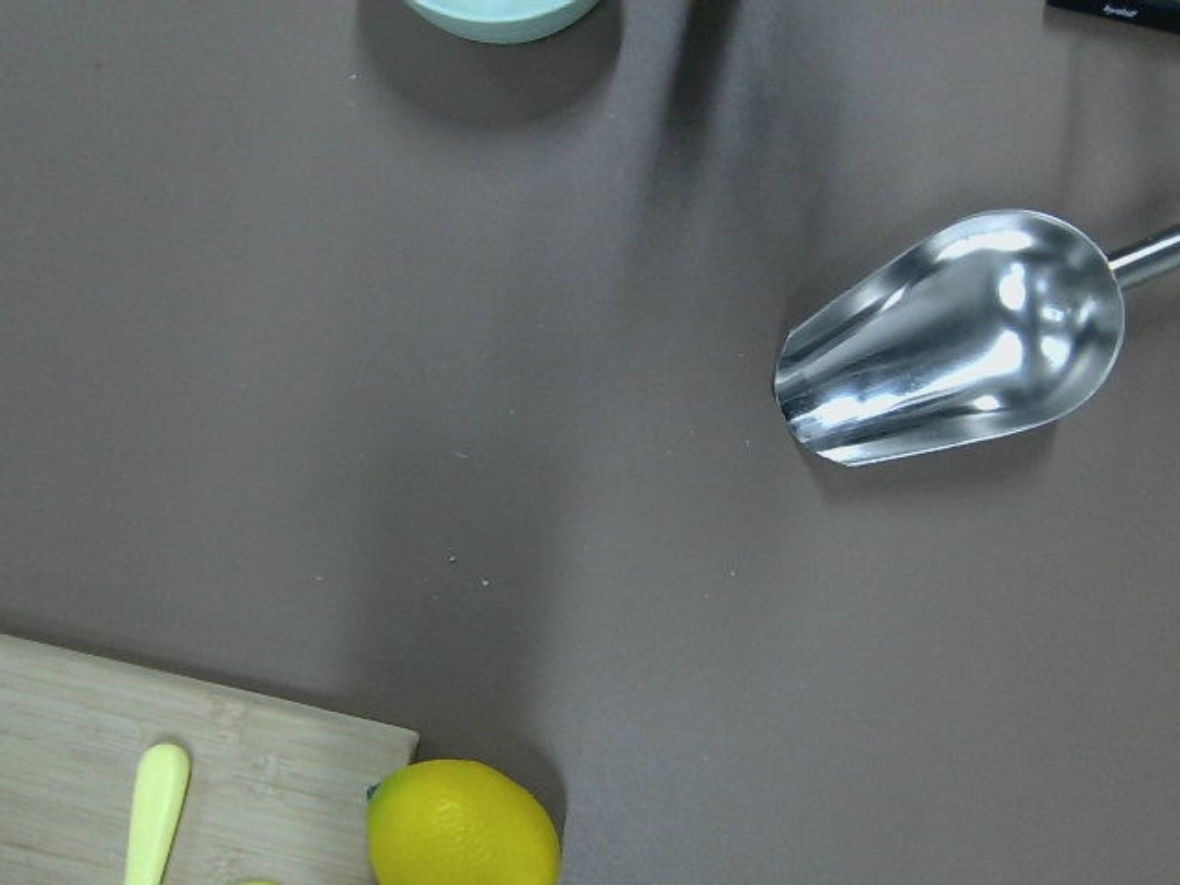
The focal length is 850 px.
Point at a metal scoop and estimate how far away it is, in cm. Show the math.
Location: (985, 332)
Edges: (957, 222), (1006, 434)
Span in pixels = sqrt((1006 - 957)**2 + (434 - 222)**2) = 218 px
Physical span ~ 9.7 cm
Depth = focal length * physical span / span in pixels = 850 * 9.7 / 218 = 37.8 cm
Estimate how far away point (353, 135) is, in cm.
42.5
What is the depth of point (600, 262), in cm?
41.7
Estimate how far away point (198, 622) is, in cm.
40.7
